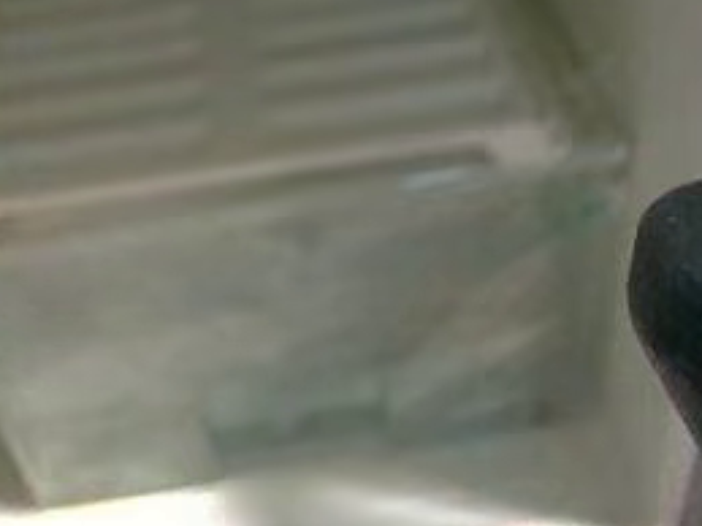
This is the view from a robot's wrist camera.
[request] I want to know how far pixel (592, 177) is from the camera.
[reply] 56.3 centimetres
[request] What distance is pixel (600, 519) from the camera at?
[reply] 67.7 centimetres
[request] Where along the depth axis is pixel (375, 9), counting from the camera?
[reply] 61.3 centimetres
[request] How do pixel (196, 288) and pixel (676, 77) compare, which is closer to the camera?
[reply] Pixel (676, 77)
[request] From where this photo was taken, how far away is pixel (218, 31)?
[reply] 61.3 centimetres
